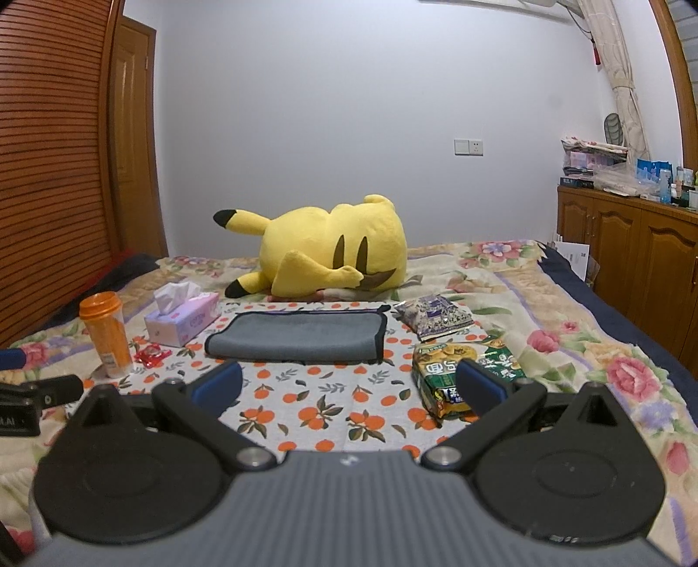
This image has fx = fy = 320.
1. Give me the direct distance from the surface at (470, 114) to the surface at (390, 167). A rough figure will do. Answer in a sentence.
The distance of the surface at (470, 114) from the surface at (390, 167) is about 0.6 m.
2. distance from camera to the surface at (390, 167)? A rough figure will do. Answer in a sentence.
From the viewpoint of this photo, the surface at (390, 167) is 1.7 m away.
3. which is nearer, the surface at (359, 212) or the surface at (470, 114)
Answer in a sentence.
In the comparison between the surface at (359, 212) and the surface at (470, 114), the closer to the camera is the surface at (359, 212).
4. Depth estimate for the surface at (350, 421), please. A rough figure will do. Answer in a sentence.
The scene depth at the surface at (350, 421) is 0.4 m.
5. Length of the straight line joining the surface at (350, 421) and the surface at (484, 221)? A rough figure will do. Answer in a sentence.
As the crow flies, the surface at (350, 421) to the surface at (484, 221) is 1.7 m.
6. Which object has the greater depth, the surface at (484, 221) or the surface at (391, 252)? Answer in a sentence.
Of the surface at (484, 221) and the surface at (391, 252), the more remote from the camera is the surface at (484, 221).
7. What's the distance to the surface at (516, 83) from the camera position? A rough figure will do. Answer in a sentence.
The range from the camera to the surface at (516, 83) is 1.5 m.
